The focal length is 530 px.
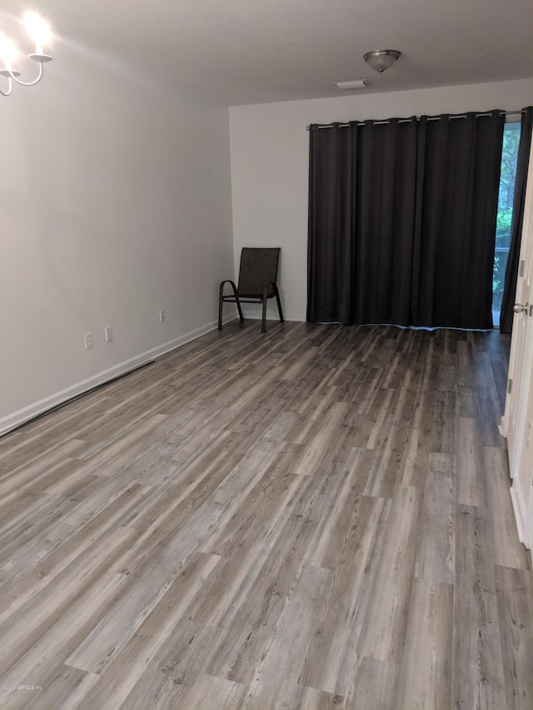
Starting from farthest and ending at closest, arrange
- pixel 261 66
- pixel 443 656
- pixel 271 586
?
pixel 261 66 > pixel 271 586 > pixel 443 656

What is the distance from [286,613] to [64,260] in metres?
2.72

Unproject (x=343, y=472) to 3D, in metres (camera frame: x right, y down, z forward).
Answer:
(0.38, 0.57, 2.56)

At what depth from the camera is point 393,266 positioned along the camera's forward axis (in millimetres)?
5496

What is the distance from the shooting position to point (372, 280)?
5.61 m

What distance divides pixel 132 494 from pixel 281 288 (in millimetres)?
4036

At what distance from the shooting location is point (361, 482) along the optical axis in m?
2.46

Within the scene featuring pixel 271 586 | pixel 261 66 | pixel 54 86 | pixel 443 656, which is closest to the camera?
pixel 443 656

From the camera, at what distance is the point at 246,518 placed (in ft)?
7.20

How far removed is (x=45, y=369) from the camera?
3406 mm

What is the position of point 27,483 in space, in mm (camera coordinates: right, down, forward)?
(-1137, 609, 2494)

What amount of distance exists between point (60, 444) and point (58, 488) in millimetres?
522

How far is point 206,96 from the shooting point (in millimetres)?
5082

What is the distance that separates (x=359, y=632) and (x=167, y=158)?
13.7 feet

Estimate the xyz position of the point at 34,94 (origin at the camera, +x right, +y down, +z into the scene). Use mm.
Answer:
(-1396, -1569, 3160)

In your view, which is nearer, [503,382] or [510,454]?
[510,454]

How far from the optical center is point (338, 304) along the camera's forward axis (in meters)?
5.77

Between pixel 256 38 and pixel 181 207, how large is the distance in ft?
6.01

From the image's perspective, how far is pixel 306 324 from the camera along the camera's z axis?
5.88 meters

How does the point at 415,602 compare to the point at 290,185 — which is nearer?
the point at 415,602

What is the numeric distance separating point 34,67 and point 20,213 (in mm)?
924

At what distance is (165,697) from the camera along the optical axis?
4.53 feet

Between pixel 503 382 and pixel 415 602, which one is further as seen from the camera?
pixel 503 382
